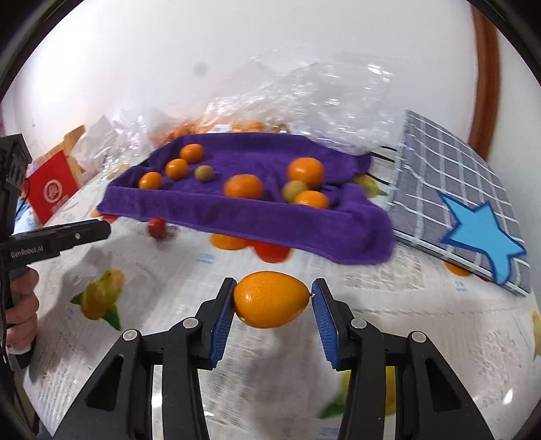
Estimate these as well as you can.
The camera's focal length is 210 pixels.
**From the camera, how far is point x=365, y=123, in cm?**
28.3 cm.

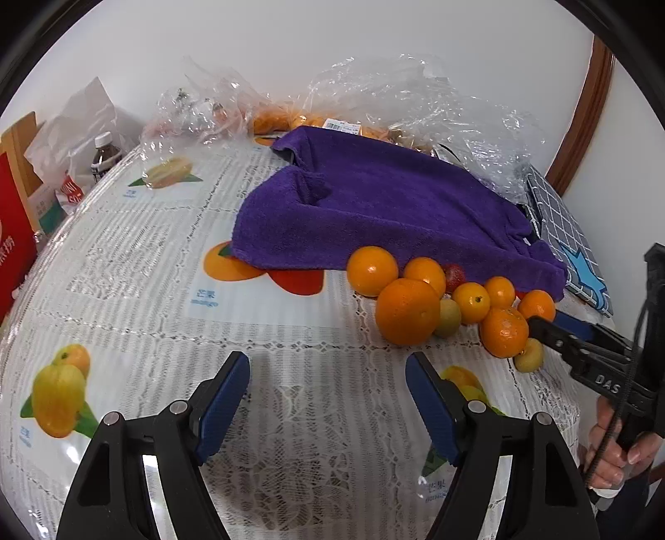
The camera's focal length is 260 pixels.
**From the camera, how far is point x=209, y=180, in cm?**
22.6 cm.

